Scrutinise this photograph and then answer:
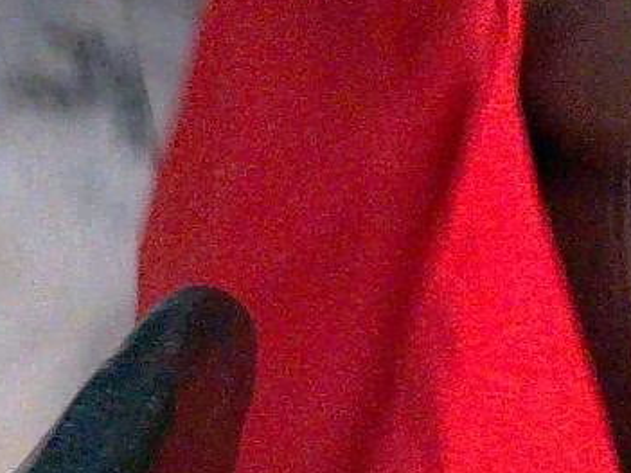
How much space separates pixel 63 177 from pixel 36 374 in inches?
7.98

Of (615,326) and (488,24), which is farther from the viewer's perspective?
(615,326)

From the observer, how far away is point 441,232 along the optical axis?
18.4 centimetres

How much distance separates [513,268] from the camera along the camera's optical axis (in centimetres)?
18.4

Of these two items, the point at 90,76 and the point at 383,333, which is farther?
the point at 90,76

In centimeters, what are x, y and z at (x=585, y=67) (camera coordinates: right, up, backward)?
(8.8, 5.5, -23.4)

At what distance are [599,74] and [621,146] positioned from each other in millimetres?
42

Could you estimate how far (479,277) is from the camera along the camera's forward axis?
18.3cm

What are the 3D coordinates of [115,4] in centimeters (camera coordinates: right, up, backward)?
(-21.4, 24.9, -84.0)

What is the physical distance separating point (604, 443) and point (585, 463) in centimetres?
1.1

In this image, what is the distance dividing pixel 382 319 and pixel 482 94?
67 millimetres

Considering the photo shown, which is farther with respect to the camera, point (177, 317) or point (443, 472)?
point (443, 472)

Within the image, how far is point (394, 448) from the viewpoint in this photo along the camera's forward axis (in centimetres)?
18.8

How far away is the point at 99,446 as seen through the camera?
6.3 cm

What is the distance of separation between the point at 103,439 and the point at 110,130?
0.763 metres

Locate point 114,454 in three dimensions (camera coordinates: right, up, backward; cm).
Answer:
(-1.7, -1.8, -6.2)

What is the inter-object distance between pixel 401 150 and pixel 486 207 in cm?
3.1

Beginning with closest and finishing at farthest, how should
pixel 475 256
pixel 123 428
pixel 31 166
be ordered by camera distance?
pixel 123 428
pixel 475 256
pixel 31 166

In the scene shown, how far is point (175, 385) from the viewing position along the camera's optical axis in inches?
2.81

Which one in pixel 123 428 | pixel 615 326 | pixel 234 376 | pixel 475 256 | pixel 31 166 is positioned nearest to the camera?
pixel 123 428

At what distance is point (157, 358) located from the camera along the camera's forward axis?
0.245 feet

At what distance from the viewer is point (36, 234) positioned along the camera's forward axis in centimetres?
77.1

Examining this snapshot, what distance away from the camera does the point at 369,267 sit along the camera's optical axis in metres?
0.209
